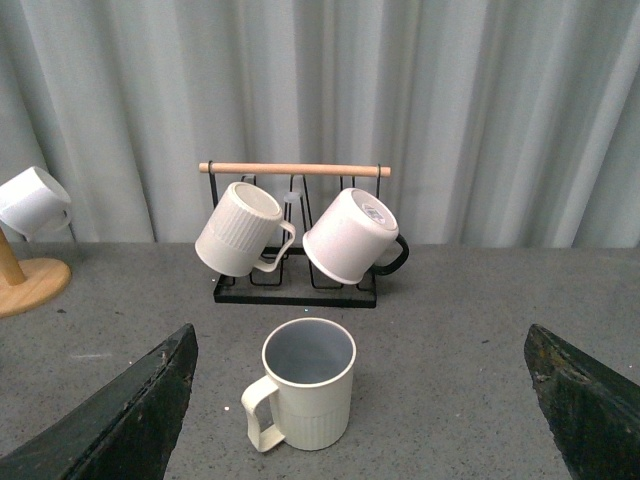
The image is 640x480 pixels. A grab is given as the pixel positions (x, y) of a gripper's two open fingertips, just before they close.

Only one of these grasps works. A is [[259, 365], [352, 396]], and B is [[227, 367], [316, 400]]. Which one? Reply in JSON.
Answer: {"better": "A", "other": "finger_hits_object"}

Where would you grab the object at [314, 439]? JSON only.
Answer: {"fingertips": [[261, 364], [355, 390]]}

